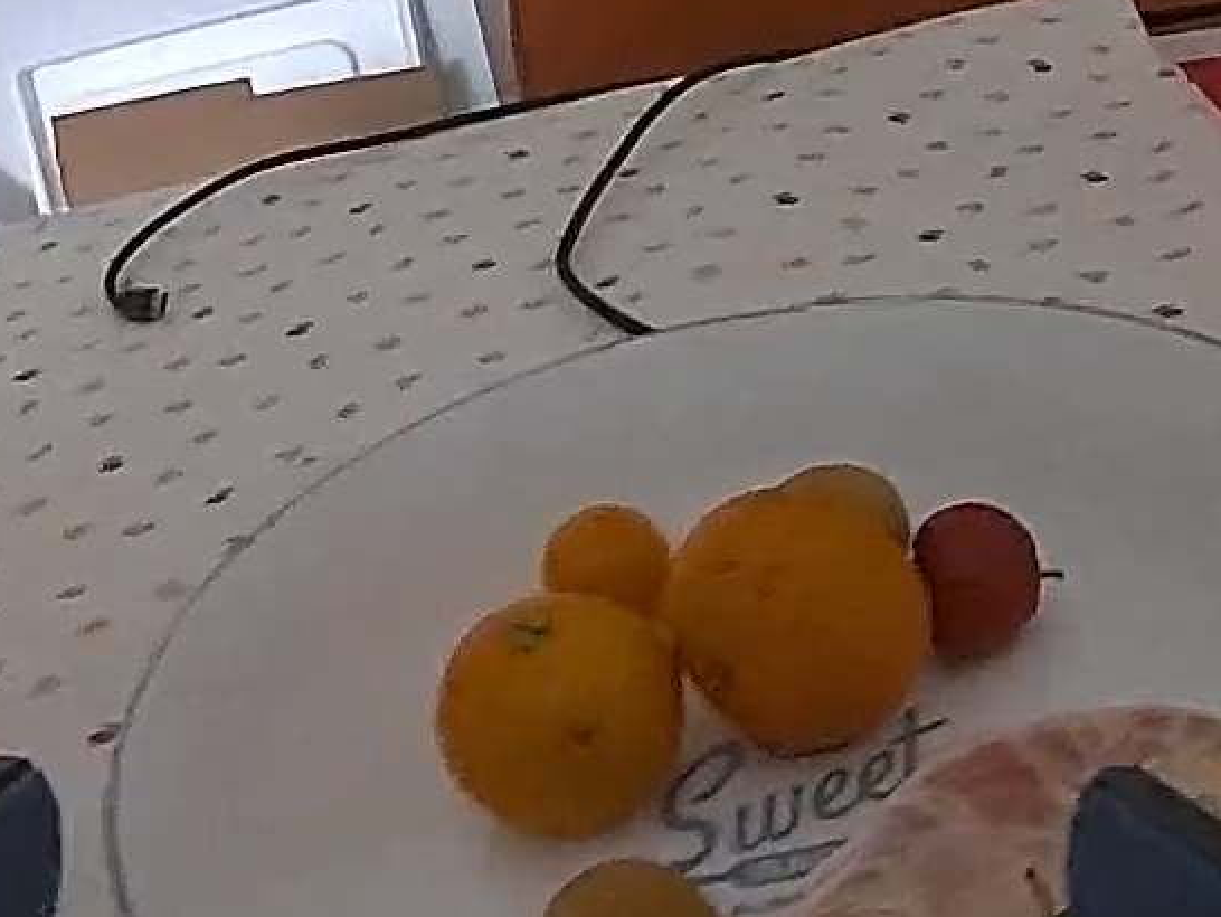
(1) Tap the red fruit at [973, 553] on its side nearest the small orange at [564, 694]. Does it scoot left or right as the camera sees it?
Solution: right
(2) After rotating the frame by 180°, which direction from the small orange at [564, 694], right or left, would you look to find the red fruit at [973, 553]?
Solution: left
